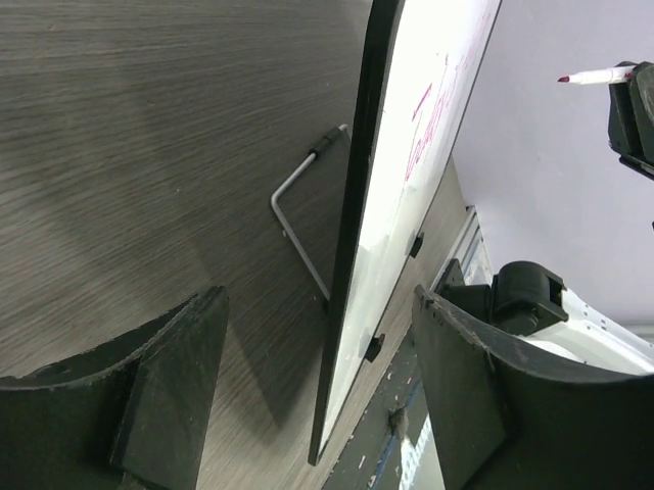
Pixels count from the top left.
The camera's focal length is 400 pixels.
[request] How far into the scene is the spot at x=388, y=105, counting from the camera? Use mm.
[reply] 101
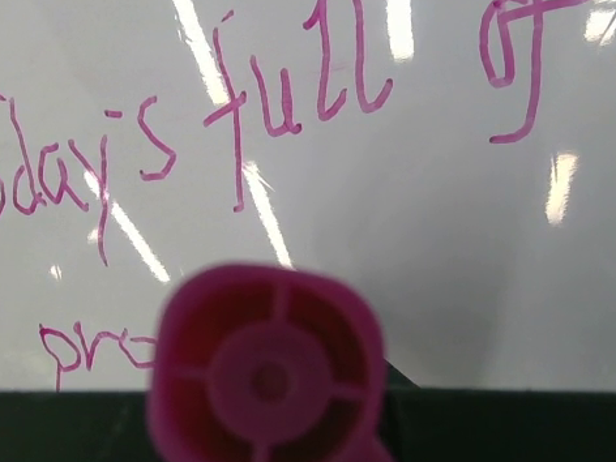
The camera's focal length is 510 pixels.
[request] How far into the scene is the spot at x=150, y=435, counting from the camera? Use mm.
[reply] 35
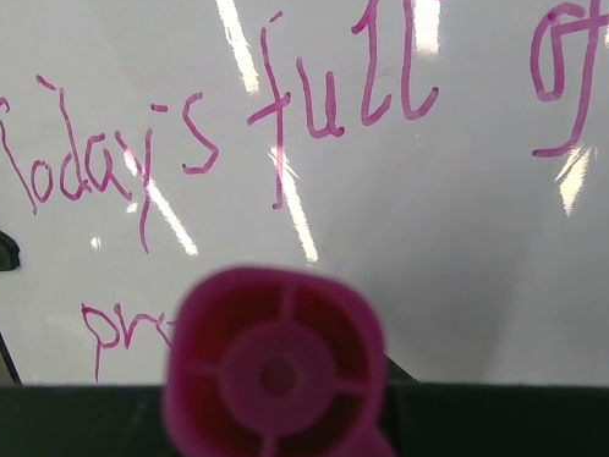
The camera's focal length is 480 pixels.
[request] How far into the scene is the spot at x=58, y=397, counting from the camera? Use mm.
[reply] 34
